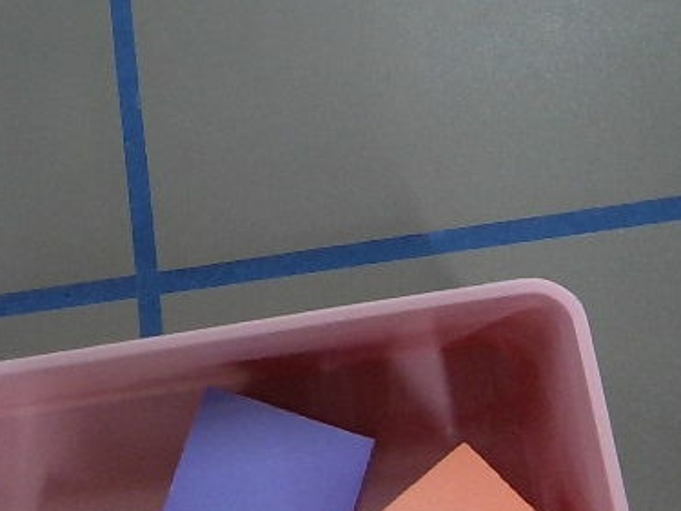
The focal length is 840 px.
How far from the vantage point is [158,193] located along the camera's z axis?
1.222ft

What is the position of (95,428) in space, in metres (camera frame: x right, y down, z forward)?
(-0.103, 0.072, 0.352)

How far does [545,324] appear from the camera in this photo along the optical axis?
274 mm

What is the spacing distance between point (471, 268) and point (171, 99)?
0.509 feet

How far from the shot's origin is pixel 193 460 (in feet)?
0.94

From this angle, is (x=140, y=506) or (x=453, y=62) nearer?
(x=140, y=506)

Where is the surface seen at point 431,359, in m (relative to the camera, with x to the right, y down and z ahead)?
(0.037, 0.042, 0.349)

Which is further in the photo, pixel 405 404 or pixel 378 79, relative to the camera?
pixel 378 79

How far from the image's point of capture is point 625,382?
1.141ft

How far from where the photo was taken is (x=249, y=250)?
0.37 m

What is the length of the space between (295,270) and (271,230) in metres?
0.02

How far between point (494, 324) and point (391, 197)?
87 millimetres

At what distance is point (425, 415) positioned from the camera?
13.63 inches

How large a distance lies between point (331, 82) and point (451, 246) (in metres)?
0.09

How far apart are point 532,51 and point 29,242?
241mm

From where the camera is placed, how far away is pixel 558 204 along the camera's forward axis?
1.184ft

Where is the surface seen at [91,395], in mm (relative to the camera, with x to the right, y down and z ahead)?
(-102, 57, 346)

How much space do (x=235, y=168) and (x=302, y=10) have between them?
81mm

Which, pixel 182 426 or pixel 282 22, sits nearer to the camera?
pixel 182 426

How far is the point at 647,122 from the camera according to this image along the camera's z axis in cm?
36.4

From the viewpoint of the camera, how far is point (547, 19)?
374 millimetres
